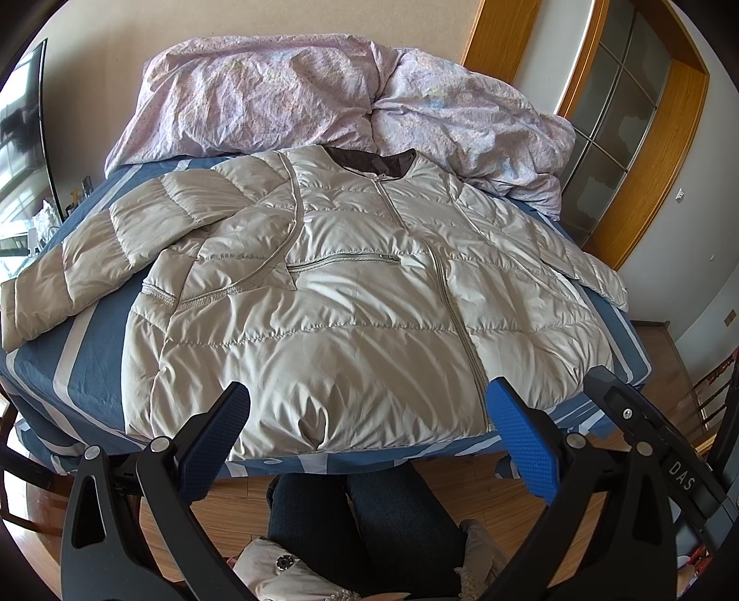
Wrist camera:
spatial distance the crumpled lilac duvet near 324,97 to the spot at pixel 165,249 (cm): 43.1
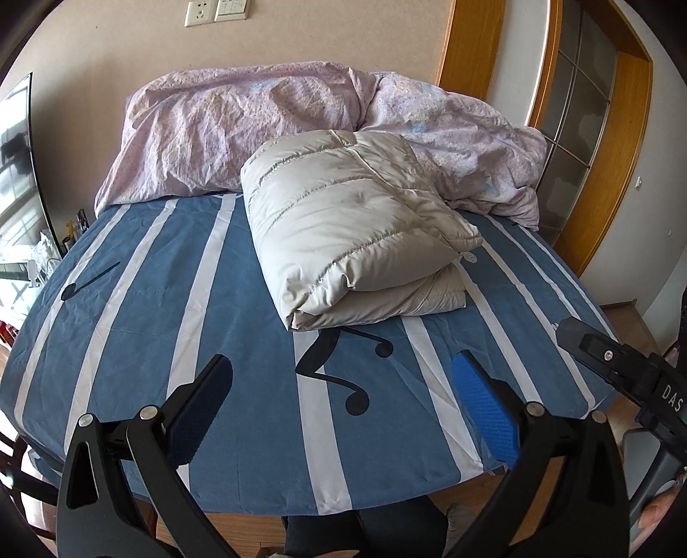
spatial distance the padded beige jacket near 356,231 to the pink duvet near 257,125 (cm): 36.2
